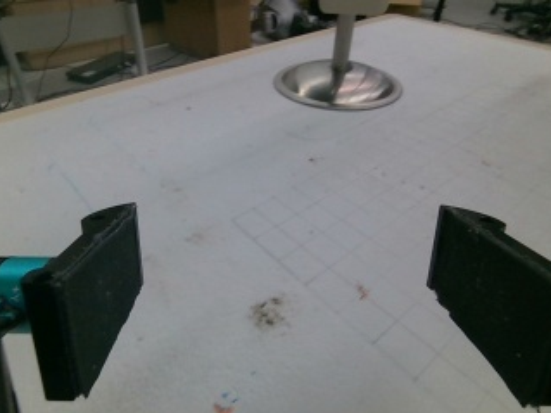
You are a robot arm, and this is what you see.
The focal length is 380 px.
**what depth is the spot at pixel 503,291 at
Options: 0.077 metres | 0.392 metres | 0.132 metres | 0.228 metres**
0.077 metres

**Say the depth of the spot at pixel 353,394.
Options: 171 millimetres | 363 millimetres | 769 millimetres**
171 millimetres

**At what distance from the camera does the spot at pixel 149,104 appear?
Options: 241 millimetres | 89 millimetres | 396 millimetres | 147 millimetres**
396 millimetres

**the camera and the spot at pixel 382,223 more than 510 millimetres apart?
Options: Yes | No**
No

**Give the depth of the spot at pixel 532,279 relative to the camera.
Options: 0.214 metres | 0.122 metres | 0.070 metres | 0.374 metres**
0.070 metres

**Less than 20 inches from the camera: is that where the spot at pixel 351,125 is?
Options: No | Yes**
Yes

